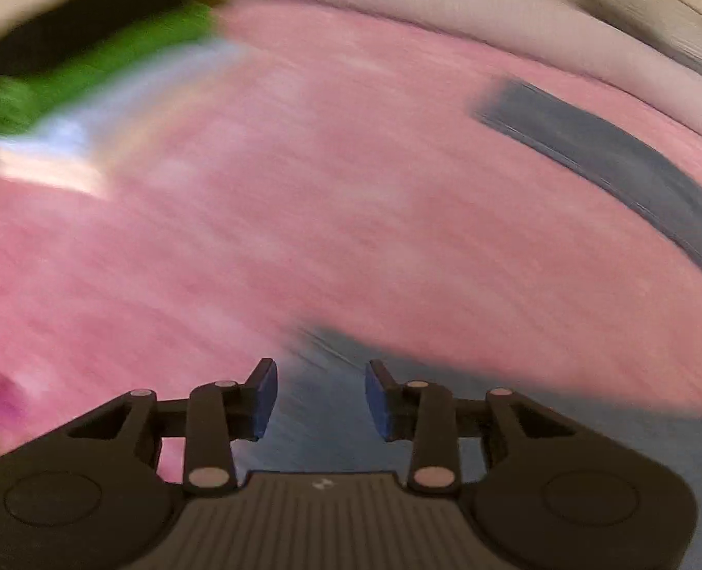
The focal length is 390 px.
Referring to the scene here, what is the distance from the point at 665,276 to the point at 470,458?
10.23 inches

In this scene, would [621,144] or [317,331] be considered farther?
[621,144]

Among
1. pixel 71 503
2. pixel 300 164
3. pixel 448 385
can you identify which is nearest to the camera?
pixel 71 503

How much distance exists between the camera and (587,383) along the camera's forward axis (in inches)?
8.50

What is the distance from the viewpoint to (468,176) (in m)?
0.32

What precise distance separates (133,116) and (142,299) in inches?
7.67

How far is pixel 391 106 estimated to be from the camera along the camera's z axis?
0.38m

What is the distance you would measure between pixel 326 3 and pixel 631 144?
56.4cm

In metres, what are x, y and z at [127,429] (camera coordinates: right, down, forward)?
(-0.049, 0.032, 0.072)

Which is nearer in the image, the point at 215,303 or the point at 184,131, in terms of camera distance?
the point at 215,303

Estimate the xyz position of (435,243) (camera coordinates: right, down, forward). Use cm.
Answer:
(6.0, -2.9, 27.3)

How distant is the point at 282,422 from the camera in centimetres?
19.0

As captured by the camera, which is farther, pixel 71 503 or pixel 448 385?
pixel 448 385

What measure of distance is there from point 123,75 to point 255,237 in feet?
0.75

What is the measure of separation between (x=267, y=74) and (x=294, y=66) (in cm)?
3.7

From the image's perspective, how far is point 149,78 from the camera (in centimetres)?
31.0

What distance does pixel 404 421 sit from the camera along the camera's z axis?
100mm

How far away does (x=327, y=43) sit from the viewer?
47.3 cm

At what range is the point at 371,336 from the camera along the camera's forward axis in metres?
0.23

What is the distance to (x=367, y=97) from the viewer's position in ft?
1.26

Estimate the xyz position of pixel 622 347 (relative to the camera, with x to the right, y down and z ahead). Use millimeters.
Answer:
(198, 44, 231)

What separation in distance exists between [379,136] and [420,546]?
0.35 metres

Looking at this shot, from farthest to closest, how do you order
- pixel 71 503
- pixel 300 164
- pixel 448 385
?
pixel 300 164
pixel 448 385
pixel 71 503
